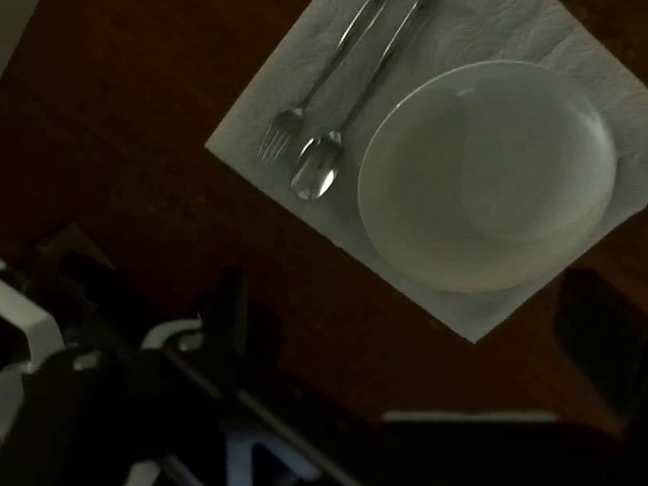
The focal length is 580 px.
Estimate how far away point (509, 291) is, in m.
0.58
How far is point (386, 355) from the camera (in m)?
0.63
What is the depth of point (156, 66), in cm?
49.9
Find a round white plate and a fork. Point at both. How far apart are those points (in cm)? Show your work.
Round white plate: at (488, 165), depth ~ 51.7 cm
Fork: at (284, 128), depth ~ 51.6 cm
Difference in the image plane ~ 18.5 cm
Depth difference = 51.7 - 51.6 = 0.1 cm
Distance = sqrt(difference in the image plane**2 + depth difference**2) = sqrt(18.5**2 + 0.1**2) = 18.5 cm
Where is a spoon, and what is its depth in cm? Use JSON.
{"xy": [316, 169], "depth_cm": 53.5}
